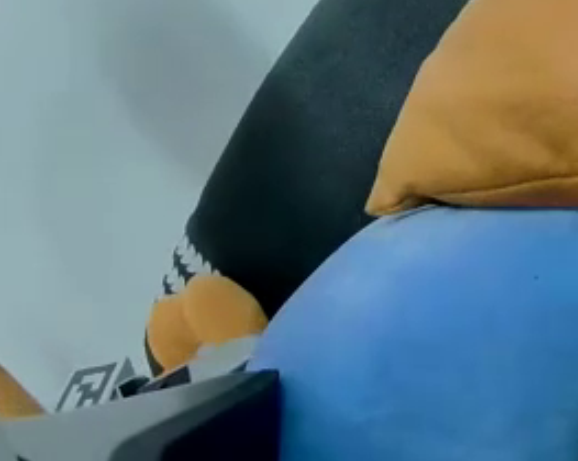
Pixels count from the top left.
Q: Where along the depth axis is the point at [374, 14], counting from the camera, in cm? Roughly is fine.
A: 32 centimetres
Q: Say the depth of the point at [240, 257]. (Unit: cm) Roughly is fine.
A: 50 centimetres
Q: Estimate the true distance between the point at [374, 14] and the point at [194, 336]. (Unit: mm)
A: 467 millimetres
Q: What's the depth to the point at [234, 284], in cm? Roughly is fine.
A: 48 centimetres
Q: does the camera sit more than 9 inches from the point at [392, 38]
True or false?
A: true
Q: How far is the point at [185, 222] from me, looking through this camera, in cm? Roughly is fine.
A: 58 centimetres
